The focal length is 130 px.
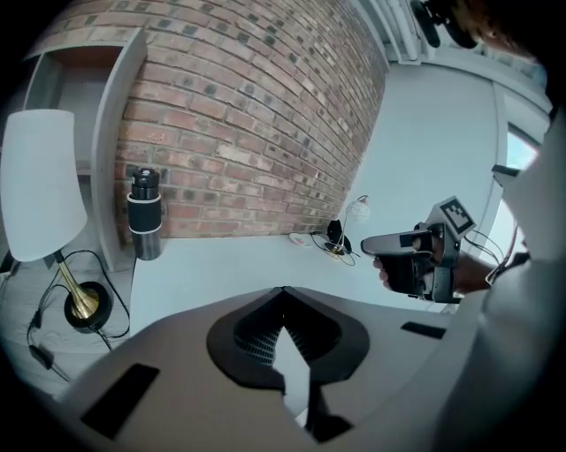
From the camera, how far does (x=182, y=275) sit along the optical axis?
0.309m

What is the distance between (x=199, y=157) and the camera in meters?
0.358

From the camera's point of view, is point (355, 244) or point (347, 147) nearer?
point (347, 147)

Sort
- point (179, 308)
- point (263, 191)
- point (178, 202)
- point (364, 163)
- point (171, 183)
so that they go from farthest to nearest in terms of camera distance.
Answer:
point (364, 163), point (263, 191), point (178, 202), point (171, 183), point (179, 308)

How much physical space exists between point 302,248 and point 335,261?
215mm

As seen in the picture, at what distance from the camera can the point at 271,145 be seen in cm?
48.5

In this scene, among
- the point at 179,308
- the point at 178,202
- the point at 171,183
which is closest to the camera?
the point at 179,308

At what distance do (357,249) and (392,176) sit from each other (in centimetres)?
65.9

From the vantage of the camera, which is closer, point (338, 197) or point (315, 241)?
point (315, 241)

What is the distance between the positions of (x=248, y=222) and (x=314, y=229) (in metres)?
0.585

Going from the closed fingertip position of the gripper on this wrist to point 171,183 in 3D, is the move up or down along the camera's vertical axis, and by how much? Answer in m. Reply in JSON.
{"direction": "up", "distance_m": 0.179}

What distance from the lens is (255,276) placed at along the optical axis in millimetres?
422

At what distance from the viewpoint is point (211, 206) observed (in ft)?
1.514

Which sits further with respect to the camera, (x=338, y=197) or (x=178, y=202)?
(x=338, y=197)

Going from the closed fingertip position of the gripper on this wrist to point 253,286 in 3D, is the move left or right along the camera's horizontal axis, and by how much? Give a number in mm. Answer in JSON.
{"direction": "left", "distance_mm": 98}

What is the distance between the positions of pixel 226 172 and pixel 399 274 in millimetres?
536

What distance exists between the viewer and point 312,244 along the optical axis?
82.8cm

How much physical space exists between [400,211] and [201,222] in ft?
4.072

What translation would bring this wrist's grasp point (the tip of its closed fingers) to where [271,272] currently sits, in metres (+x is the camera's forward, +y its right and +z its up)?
(0.362, -0.051, -0.129)

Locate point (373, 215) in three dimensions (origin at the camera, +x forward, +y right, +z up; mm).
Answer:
(951, 729, 57)

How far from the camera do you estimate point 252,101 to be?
0.354 m

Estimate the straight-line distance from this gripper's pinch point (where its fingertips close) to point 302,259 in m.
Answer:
0.538

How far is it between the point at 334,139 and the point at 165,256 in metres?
0.962

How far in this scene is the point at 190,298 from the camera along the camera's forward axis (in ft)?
0.866

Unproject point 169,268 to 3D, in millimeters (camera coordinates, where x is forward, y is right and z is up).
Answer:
(304, -325, -132)

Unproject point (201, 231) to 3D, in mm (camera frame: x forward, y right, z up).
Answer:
(479, -322, -35)

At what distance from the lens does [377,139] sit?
89.5 cm
